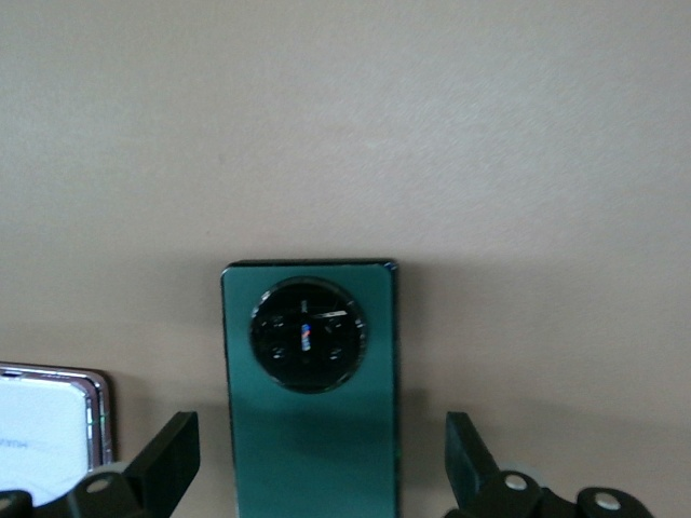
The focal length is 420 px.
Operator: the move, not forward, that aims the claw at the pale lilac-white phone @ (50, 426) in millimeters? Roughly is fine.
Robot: Left 116 mm, then down 8 mm.
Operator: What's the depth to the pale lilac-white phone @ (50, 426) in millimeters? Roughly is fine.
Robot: Approximately 176 mm.
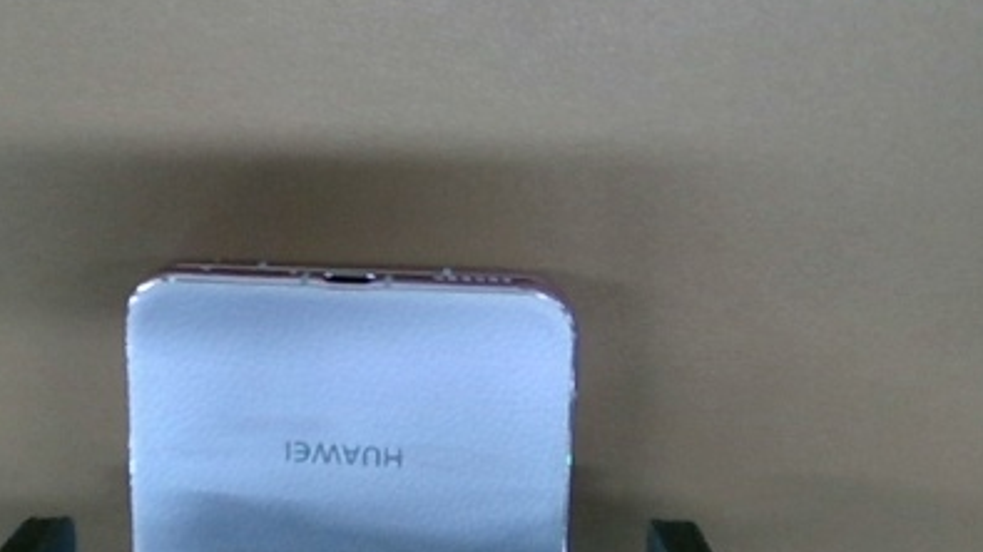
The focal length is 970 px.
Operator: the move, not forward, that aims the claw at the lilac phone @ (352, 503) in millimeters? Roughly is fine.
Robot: Left 1 mm, then up 9 mm.
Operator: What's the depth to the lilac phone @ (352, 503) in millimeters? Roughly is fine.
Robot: Approximately 159 mm.
